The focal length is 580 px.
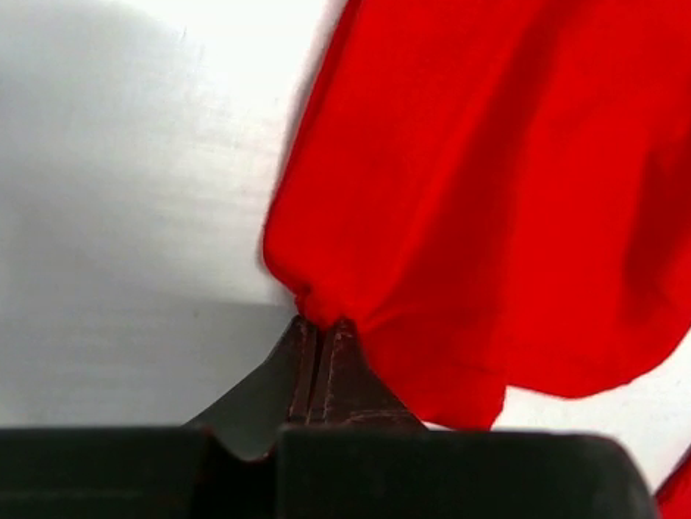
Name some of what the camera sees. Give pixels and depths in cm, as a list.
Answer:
- t-shirt (549, 158): 16.0 cm

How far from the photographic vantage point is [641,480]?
3.4 cm

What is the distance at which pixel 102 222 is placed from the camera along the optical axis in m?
0.122

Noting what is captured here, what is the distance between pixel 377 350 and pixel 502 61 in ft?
0.271

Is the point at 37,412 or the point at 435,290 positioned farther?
the point at 435,290

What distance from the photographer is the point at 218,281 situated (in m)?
0.137

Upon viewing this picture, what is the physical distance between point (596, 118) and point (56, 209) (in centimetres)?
14.1

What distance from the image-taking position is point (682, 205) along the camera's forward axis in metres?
0.181

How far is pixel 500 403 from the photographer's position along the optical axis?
0.180 metres

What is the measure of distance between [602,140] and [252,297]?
11.0 centimetres

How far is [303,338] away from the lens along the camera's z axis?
0.412 feet

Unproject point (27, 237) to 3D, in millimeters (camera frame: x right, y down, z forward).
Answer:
(-65, -4, 117)

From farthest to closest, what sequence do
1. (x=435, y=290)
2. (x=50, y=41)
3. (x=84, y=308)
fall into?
(x=435, y=290)
(x=84, y=308)
(x=50, y=41)

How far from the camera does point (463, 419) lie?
175mm

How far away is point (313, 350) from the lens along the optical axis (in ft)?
0.385

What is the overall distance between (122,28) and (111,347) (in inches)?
2.76

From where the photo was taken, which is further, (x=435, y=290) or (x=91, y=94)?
(x=435, y=290)

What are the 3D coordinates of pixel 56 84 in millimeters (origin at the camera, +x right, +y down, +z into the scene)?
(-54, -33, 108)
